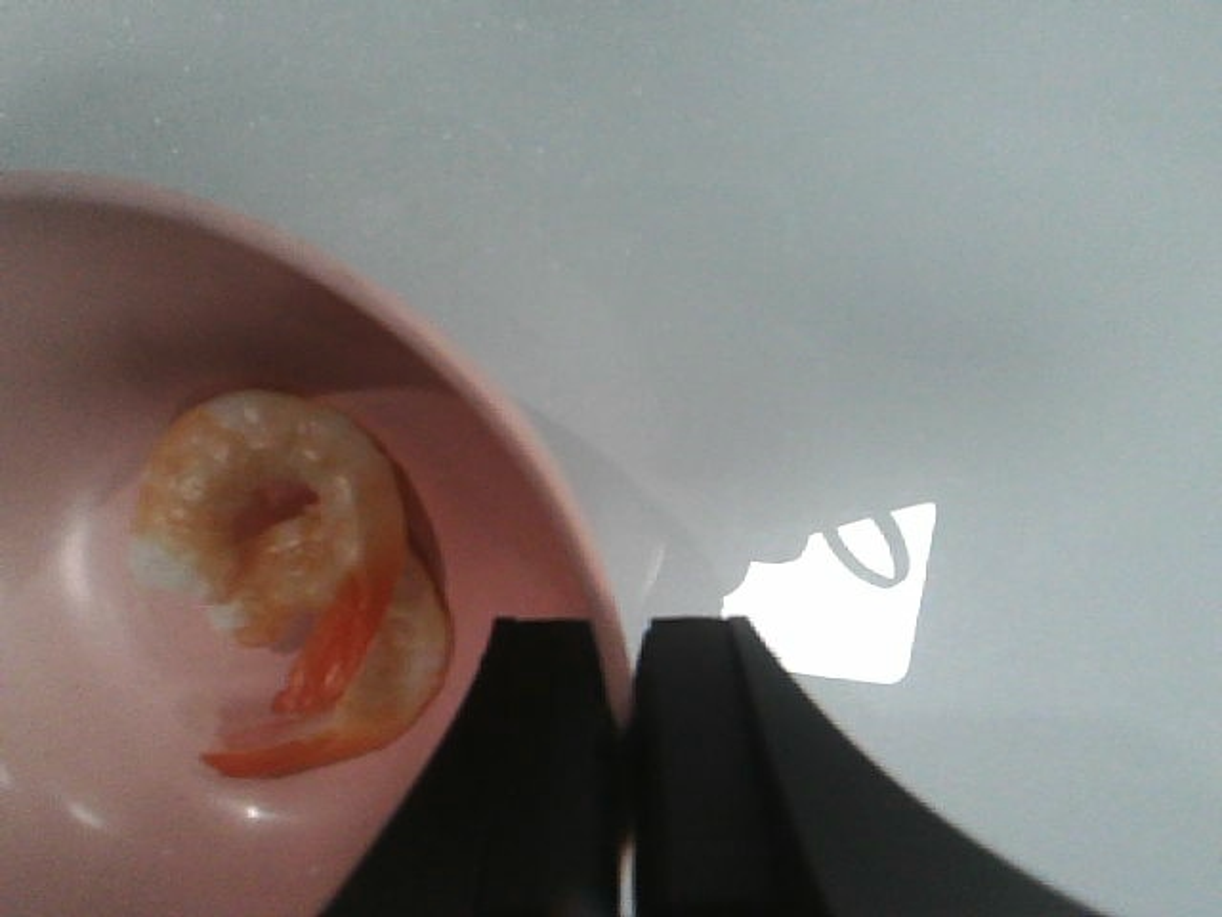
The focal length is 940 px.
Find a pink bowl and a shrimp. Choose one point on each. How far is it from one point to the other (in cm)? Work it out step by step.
Pink bowl: pixel (149, 300), depth ~ 13.8 cm
Shrimp: pixel (270, 507), depth ~ 16.1 cm
Offset in the image plane ~ 3.3 cm
Depth offset = 16.1 - 13.8 = 2.3 cm
Straight-line distance = sqrt(offset in the image plane**2 + depth offset**2) = sqrt(3.3**2 + 2.3**2) = 4.0 cm
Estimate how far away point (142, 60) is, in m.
0.154
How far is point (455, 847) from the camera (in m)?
0.074
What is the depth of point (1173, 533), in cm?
16.4
